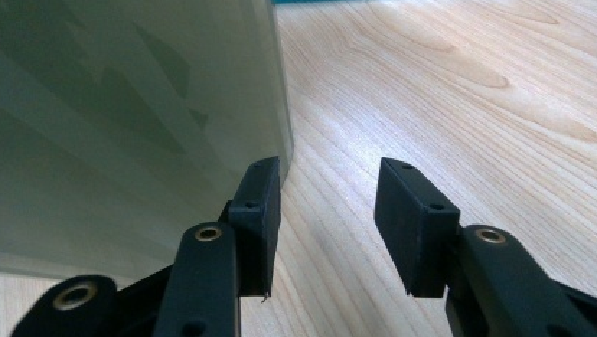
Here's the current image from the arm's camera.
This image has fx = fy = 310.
Is the spot at x=310, y=138 set back farther from the camera than the spot at x=465, y=293? (yes/no) Yes.
Is the spot at x=544, y=79 set back farther from the camera than the spot at x=528, y=190? (yes/no) Yes.
Is the spot at x=326, y=239 set back farther from the camera than the spot at x=436, y=113? (yes/no) No.
The spot at x=452, y=108 and the spot at x=310, y=138: distance? Roughly is fine. ~8 centimetres.
What's the distance to the spot at x=452, y=108 from the camera position? Roughly is fine. ~18 centimetres.
How distant is the spot at x=528, y=190 from the spot at x=326, y=239? Roughly is fine. ~10 centimetres.
